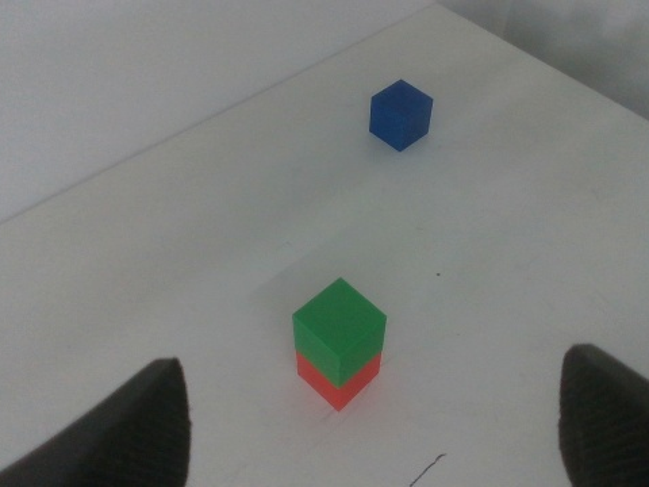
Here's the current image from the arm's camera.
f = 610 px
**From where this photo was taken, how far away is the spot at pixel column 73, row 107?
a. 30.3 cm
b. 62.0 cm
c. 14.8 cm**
b

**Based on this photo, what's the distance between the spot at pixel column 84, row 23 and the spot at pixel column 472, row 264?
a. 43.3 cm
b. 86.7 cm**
a

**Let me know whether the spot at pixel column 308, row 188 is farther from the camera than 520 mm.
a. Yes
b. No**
a

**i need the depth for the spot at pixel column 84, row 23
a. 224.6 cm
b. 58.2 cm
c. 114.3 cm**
b

